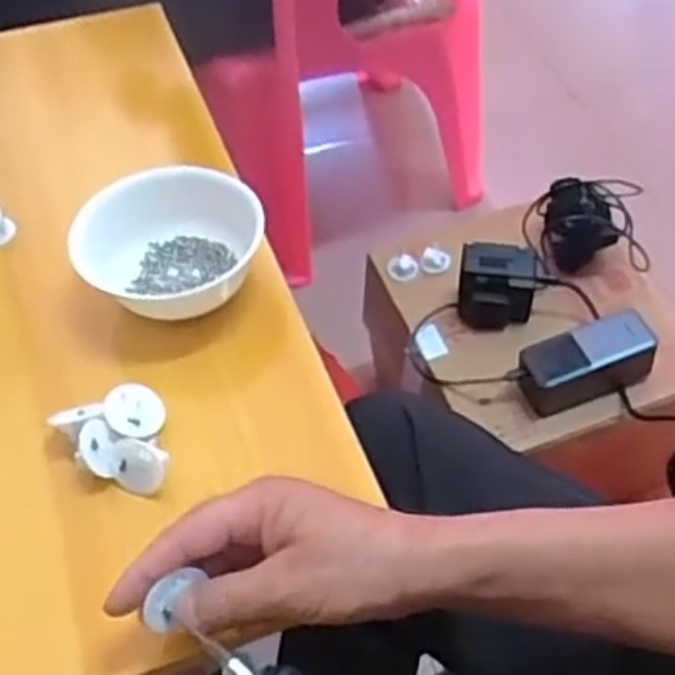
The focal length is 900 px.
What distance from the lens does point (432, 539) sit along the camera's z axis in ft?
1.338

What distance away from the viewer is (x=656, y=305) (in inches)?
35.67

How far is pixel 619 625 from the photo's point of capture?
0.401 meters

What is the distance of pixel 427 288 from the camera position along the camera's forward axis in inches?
37.25

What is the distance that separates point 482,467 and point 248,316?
190 millimetres

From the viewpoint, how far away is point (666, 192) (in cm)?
151.4

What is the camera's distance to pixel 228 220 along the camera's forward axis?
0.612 metres

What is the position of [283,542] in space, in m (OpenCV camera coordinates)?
(-0.022, 0.093, 0.410)

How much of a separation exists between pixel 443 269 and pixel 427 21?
1.216ft

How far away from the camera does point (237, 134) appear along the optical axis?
3.662ft

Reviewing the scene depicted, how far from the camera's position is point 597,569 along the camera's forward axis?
1.301ft

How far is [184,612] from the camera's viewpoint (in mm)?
424

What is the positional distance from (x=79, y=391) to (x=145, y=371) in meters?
0.043

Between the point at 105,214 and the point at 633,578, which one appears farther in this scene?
the point at 105,214

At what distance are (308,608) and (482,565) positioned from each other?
0.080 m

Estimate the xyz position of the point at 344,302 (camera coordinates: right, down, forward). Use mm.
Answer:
(15, -46, 1213)

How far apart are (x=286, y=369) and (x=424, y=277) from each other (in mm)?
392

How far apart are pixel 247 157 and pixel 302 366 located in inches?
23.54

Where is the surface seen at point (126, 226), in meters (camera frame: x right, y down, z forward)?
(-0.133, -0.071, 0.614)
